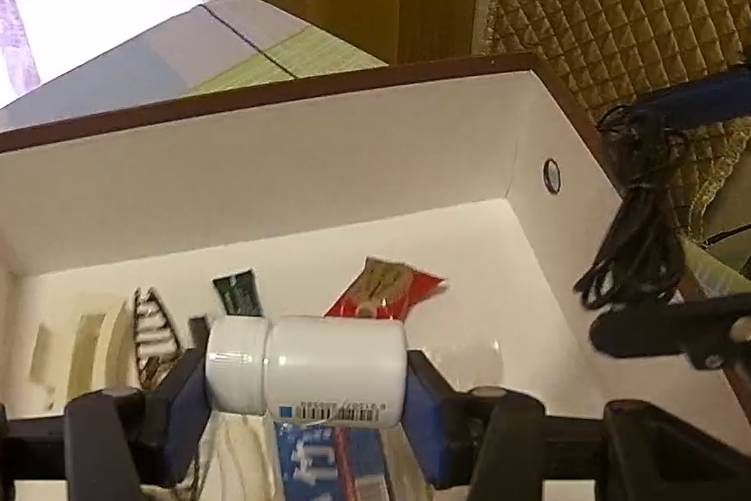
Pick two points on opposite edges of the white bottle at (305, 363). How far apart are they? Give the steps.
Real size ≈ 2.5 cm
Edges: (302, 422), (309, 316)
Size in pixels = sqrt((309 - 302)^2 + (422 - 316)^2) = 106 px
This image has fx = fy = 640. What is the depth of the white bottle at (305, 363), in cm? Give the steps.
Distance = focal length * real size / size in pixels = 640 * 2.5 / 106 = 15.1 cm
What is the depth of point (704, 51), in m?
0.662
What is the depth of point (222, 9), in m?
0.620
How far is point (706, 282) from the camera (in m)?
0.361
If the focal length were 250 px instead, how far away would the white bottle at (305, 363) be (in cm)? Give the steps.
Distance = focal length * real size / size in pixels = 250 * 2.5 / 106 = 5.9 cm
